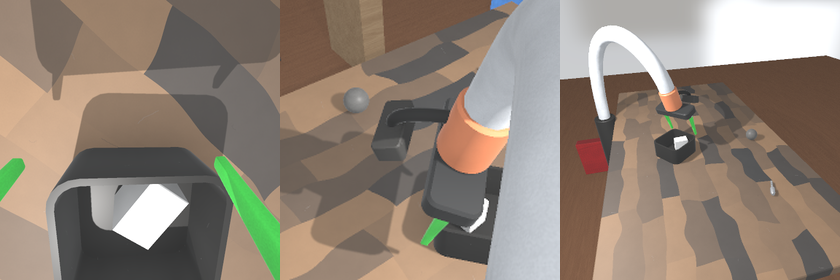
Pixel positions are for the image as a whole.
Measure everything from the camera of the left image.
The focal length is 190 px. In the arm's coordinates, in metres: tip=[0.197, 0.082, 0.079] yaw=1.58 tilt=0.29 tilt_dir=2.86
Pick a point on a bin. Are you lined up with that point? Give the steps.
Bin: pixel (115, 254)
Spot straight below the gripper: (120, 139)
Offset right in the picture ≈ -0.008 m
Offset up in the picture ≈ -0.116 m
Picture right, in the arm's axes = (cos(yaw), sin(yaw)) = (cos(1.58), sin(1.58)) = (-0.009, 1.000)
Picture up, in the arm's axes = (-sin(yaw), cos(yaw)) = (-1.000, -0.009)
Move = offset right × picture right + offset up × picture up = -0.008 × (-0.009, 1.000) + (-0.116) × (-1.000, -0.009) = (0.116, -0.007) m
Goal = tip + move = (0.197, 0.082) + (0.116, -0.007) = (0.313, 0.075) m
Distance to move = √(0.116² + (-0.007)²) = 0.116 m
Lined up (within 0.02 m)? 0.116 ≥ 0.02, so no
